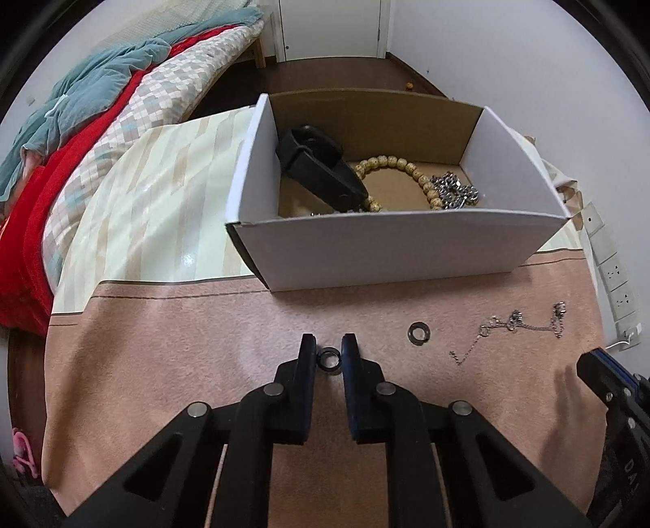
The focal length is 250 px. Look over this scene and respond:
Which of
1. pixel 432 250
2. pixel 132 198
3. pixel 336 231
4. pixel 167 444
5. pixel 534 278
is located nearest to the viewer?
pixel 167 444

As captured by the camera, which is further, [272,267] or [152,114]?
[152,114]

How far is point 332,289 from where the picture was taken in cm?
14.9

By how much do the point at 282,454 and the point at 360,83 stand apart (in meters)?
1.704

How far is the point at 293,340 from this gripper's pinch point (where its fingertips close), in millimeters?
20

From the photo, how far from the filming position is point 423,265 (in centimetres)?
12.8

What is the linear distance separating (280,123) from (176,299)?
0.146 meters

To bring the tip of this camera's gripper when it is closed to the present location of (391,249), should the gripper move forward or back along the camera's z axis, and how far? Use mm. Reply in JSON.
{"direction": "back", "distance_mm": 20}

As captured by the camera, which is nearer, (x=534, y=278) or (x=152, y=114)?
(x=534, y=278)

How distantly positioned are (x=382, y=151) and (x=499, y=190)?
102 mm

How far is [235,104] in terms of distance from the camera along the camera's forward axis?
1.114 m

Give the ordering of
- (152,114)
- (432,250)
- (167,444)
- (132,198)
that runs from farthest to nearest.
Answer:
(152,114) > (132,198) > (432,250) > (167,444)

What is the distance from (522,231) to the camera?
0.328 ft

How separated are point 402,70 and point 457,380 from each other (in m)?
2.116

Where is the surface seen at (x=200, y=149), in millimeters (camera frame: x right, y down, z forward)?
(-131, -131, 210)

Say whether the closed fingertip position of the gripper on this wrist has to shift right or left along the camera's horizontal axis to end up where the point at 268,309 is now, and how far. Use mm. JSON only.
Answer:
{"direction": "left", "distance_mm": 34}

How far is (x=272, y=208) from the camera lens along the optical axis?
0.153m

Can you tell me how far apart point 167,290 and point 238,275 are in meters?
0.056

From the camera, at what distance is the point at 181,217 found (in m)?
0.162

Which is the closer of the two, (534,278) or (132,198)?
(534,278)

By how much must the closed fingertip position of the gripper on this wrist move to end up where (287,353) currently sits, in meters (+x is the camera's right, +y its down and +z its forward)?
(-0.022, 0.009, 0.003)

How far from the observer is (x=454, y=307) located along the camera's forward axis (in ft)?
0.466

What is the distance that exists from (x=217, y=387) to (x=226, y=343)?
2.7 cm

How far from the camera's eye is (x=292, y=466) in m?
0.105

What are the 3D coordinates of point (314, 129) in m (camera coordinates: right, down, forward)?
(-0.009, -0.106, 0.159)

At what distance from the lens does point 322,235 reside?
0.096 m

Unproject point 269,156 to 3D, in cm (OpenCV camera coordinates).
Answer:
(-3.5, -7.4, 14.0)
